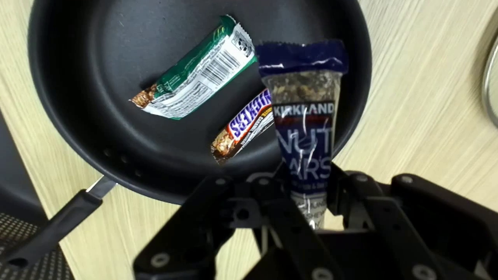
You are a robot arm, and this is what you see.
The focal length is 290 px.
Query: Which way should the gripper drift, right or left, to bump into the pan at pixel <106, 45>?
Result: left
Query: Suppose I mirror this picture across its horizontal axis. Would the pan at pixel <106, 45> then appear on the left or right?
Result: left
